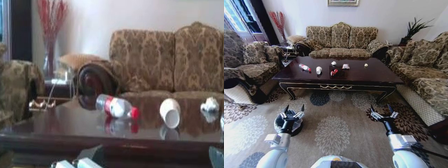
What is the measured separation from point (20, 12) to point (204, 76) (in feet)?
7.898

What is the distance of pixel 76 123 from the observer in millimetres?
927

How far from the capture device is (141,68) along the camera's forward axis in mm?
2591

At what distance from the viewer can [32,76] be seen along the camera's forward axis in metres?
1.737

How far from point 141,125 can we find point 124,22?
225.2cm

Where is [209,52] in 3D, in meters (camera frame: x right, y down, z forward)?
(1.116, -0.272, 2.440)

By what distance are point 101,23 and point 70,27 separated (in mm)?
431

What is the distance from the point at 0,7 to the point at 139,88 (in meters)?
1.981

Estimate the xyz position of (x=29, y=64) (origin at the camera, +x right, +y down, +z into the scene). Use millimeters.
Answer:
(-593, -111, 1757)

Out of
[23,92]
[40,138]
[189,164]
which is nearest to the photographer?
[189,164]

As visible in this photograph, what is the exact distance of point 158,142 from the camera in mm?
719

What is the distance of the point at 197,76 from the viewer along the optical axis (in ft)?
7.977

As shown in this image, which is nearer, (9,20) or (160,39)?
(160,39)

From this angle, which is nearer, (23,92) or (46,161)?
(46,161)

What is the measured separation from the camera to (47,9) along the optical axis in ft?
9.954

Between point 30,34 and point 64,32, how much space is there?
0.480 metres

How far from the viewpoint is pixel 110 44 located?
107.45 inches

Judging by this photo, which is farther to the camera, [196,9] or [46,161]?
[196,9]

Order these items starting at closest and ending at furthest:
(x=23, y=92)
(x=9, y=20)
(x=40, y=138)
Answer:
1. (x=40, y=138)
2. (x=23, y=92)
3. (x=9, y=20)

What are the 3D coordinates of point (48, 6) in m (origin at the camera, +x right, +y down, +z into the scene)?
(-0.809, -0.761, 3.059)

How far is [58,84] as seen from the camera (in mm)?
2299

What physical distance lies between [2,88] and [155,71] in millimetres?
1541

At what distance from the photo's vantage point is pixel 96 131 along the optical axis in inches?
32.45
